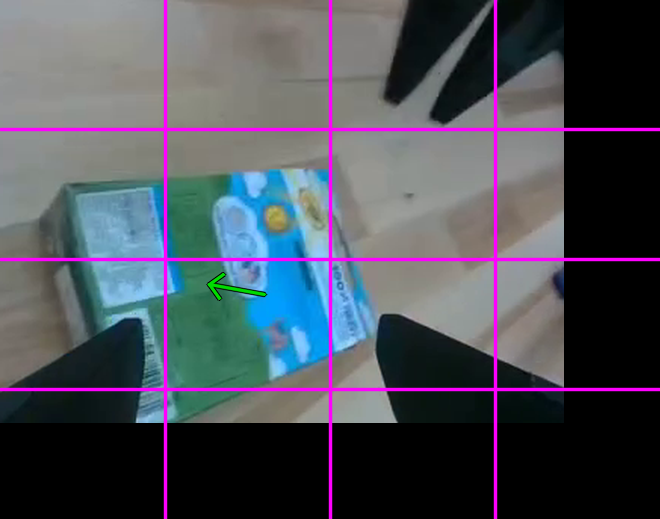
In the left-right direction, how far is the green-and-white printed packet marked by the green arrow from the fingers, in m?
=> left 0.012
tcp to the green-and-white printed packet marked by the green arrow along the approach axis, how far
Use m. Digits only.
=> 0.041
